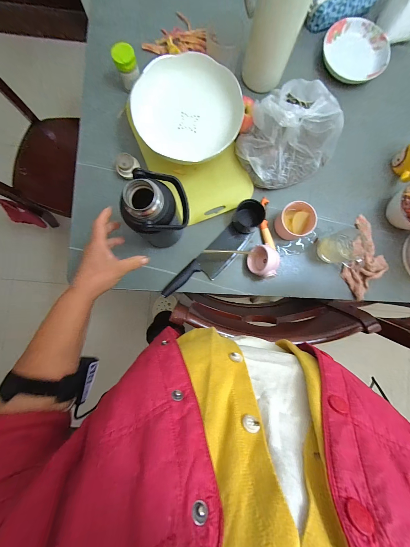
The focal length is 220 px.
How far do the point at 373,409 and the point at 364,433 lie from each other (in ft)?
0.10

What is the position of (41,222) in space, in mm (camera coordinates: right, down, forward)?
(-879, -276, 1187)

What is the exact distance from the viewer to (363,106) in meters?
0.58

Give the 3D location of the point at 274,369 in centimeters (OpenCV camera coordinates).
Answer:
(8.2, 11.2, 25.8)

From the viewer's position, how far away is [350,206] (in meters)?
0.58

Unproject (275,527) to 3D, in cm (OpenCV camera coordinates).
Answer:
(4.3, 15.4, 13.4)

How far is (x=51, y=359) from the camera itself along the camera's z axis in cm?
30.3

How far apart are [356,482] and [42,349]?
1.198 feet

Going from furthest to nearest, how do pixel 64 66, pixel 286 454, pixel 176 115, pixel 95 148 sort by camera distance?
pixel 64 66
pixel 95 148
pixel 176 115
pixel 286 454

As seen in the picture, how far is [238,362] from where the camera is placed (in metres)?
0.25

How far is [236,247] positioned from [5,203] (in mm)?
1084

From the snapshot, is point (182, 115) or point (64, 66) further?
point (64, 66)

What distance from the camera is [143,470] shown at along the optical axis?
6.11 inches

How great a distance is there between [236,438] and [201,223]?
1.531 ft

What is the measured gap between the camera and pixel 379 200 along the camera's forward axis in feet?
1.92

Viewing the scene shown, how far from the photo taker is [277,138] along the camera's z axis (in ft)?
1.69

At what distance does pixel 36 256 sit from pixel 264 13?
5.597 feet

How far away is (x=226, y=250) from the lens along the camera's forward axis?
0.55 metres

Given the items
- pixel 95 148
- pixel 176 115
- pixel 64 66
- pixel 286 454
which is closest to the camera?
pixel 286 454

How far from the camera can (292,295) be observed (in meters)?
0.57

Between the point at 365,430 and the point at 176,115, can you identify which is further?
the point at 176,115

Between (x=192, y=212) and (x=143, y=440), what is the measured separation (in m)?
0.48
